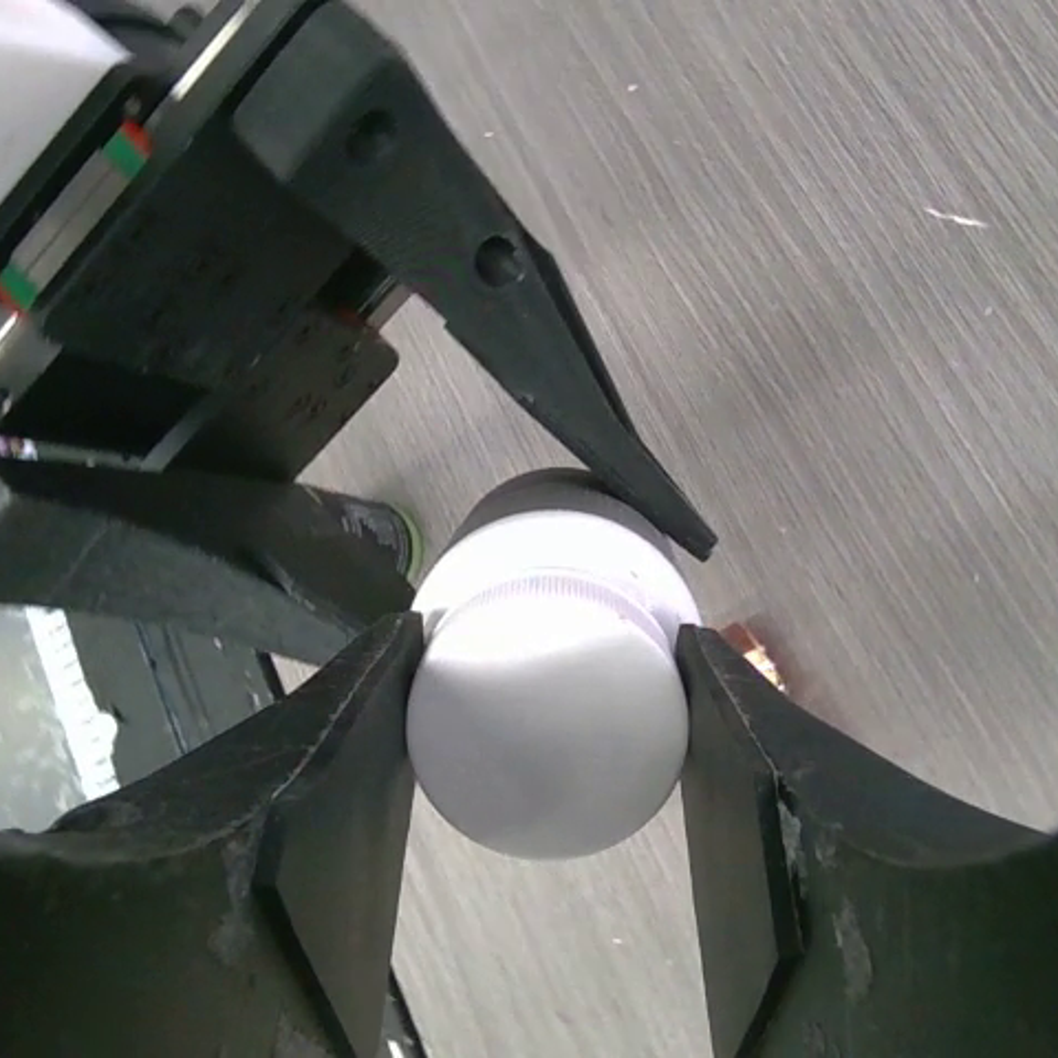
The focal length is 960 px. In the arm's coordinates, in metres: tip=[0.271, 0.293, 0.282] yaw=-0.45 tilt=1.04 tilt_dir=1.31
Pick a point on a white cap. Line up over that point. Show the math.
White cap: pixel (547, 699)
Spot straight below the gripper: (543, 639)
Error right in the image: about 0.007 m
Error up in the image: about -0.009 m
Image right, in the arm's axes = (cos(yaw), sin(yaw)) = (cos(-0.45), sin(-0.45)) = (0.900, -0.435)
Image up, in the arm's axes = (-sin(yaw), cos(yaw)) = (0.435, 0.900)
Move = error right * image right + error up * image up = 0.007 * (0.900, -0.435) + (-0.009) * (0.435, 0.900) = (0.002, -0.011) m
Goal = tip + move = (0.271, 0.293) + (0.002, -0.011) = (0.273, 0.282) m
Distance to move = sqrt(0.002^2 + (-0.011)^2) = 0.011 m
Lined up before moving (within 0.02 m)? 0.011 < 0.02, so yes
